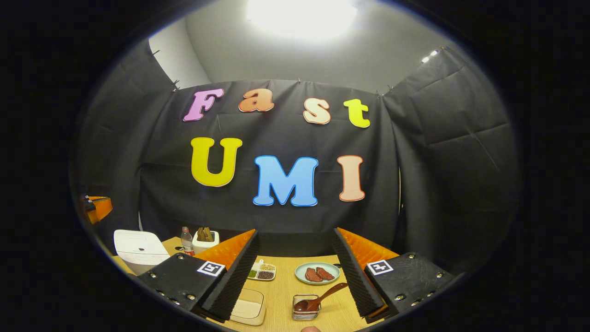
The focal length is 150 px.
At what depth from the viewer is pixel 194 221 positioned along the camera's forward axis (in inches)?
26.15

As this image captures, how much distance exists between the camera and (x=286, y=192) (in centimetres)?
77.3

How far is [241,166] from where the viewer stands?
0.774 m

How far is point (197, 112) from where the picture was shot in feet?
2.575

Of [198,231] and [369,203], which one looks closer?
[198,231]

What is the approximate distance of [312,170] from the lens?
81.4 centimetres

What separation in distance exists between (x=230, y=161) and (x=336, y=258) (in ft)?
2.769

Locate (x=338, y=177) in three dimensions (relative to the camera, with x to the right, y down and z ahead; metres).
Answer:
(0.238, 0.057, 0.819)

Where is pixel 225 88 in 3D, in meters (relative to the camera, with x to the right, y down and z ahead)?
(-0.534, -0.683, 0.869)

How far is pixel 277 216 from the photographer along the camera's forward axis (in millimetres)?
740

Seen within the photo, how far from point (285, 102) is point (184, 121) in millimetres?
734

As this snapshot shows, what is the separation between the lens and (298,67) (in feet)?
5.573

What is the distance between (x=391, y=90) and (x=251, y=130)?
1.192 m

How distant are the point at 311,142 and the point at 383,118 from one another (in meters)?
0.649

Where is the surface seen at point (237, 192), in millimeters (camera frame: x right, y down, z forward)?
(-315, 146, 742)

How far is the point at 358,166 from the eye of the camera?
0.843 metres

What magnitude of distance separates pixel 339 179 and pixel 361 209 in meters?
0.246

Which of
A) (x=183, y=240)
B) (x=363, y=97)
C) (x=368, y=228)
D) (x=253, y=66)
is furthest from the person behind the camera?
(x=253, y=66)

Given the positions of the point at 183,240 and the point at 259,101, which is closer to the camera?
the point at 183,240

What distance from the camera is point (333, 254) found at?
712 millimetres

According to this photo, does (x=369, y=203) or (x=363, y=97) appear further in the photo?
(x=363, y=97)

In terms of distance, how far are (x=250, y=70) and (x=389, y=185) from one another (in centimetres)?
256.2

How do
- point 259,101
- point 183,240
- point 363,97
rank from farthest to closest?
point 363,97 > point 259,101 > point 183,240
